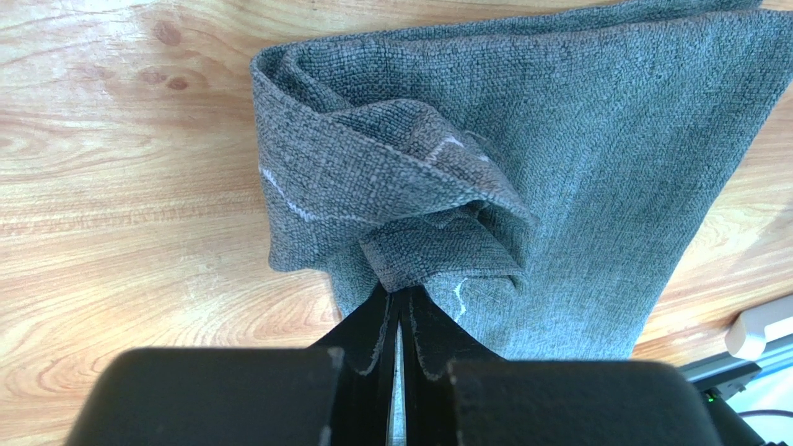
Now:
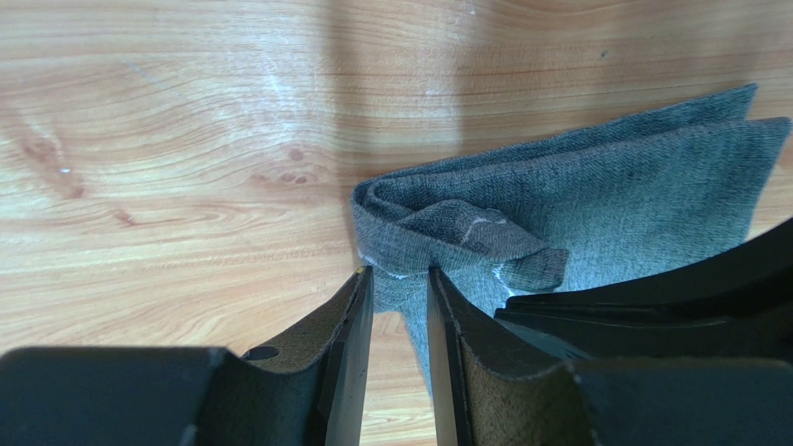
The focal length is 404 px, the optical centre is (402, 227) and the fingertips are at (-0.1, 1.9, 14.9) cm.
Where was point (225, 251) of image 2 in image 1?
[34, 209]
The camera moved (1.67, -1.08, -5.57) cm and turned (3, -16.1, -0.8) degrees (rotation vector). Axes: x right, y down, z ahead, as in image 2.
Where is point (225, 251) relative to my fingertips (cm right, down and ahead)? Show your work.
In image 1: (34, 209)
Lens distortion: small
Corrected for the turn = (34, 209) rotated by (-3, 16.1, 0.8) degrees = (203, 228)
Disparity in y = 228 - 251 = -23 px
Pixels from centre = 228 - 227 = 1 px
Depth = (focal length * move down - pixels from centre * move ahead) / disparity = (404 * (-1.08) - 1 * (-5.57)) / (-23) = (-436.32 - (-5.57)) / (-23) = -430.75 / (-23) = 18.7 cm
Right of the camera = (x - centre x) * depth / focal length = (225 - 402) * 18.7 / 404 = -8.2 cm
Down from the camera = (y - centre y) * depth / focal length = (251 - 227) * 18.7 / 404 = 1.1 cm
From the fingertips = (right, down, depth) - fingertips = (-8.2, 1.1, 18.7) - (-0.1, 1.9, 14.9) = (-8.1, -0.8, 3.8) cm
Would closing now pinch that exact spot? no
